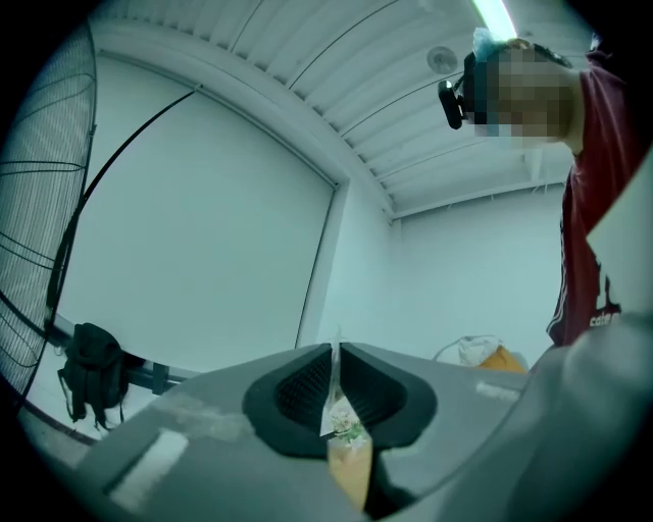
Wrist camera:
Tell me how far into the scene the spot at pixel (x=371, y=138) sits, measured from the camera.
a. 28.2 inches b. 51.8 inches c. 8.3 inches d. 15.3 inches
b
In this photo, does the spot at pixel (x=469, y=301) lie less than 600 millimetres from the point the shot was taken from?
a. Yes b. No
b
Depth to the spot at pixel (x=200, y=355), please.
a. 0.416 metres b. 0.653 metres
b
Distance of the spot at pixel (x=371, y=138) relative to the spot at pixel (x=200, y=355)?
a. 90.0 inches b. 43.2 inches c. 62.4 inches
a
